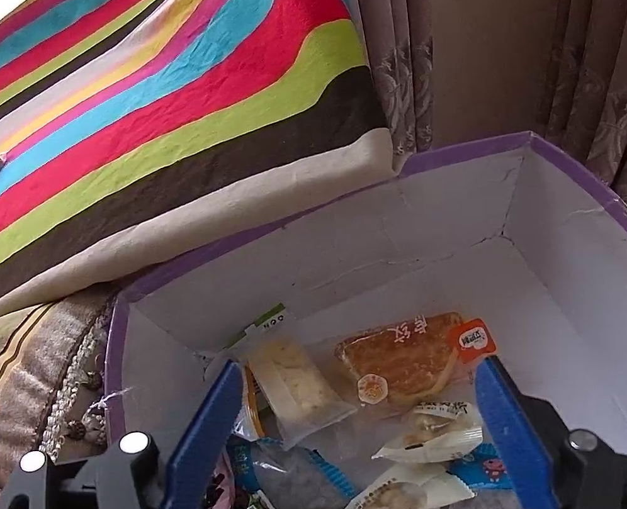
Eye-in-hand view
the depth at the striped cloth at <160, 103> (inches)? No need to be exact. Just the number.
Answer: 12
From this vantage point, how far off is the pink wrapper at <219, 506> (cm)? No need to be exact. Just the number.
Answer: 19
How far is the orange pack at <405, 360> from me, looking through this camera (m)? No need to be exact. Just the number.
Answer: 0.23
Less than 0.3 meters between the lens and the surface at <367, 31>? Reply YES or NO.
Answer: NO
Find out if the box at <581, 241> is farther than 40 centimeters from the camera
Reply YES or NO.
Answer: NO
